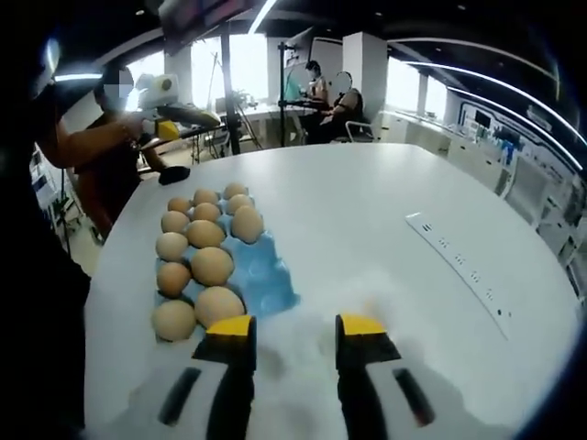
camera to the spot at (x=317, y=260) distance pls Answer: The camera is 9.3 inches from the spot at (x=317, y=260).
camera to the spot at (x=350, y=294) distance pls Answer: The camera is 6.4 inches from the spot at (x=350, y=294).
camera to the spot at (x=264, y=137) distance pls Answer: The camera is 98.9 inches from the spot at (x=264, y=137).
